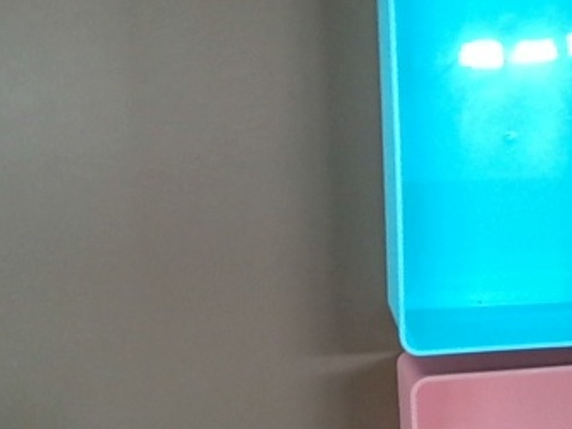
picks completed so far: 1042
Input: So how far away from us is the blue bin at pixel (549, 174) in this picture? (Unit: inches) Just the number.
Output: 23
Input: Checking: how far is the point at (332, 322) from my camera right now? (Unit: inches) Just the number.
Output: 23
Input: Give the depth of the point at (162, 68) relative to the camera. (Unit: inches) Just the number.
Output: 23
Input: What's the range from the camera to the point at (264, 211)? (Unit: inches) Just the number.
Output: 23
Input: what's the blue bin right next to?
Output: A pink bin
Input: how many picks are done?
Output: 1042 picks
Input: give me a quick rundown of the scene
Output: A bright blue bin and a pink bin sit side by side at the right of the view, both cut off by the frame. The rest is a plain grey-brown surface with nothing on it. Some bright light reflections show inside the blue bin.
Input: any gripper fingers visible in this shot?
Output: No, none visible
